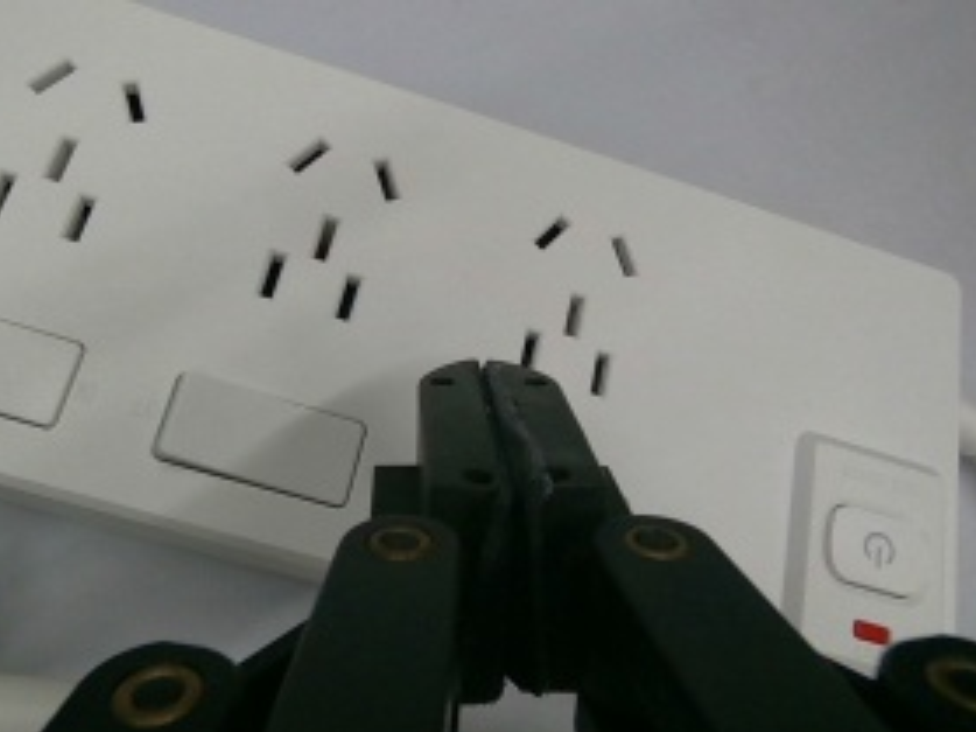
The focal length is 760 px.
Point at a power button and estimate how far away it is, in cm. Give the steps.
Position in the image: (876, 551)
Opposite edges: (866, 585), (883, 517)
Size in pixels = √((883 − 866)² + (585 − 517)²) = 70 px
Real size ≈ 1.2 cm
Depth = focal length × real size ÷ size in pixels = 760 × 1.2 ÷ 70 = 13.0 cm
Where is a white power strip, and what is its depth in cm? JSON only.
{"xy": [103, 253], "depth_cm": 11.8}
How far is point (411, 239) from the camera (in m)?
0.13
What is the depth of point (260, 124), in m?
0.13
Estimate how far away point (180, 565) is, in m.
0.13
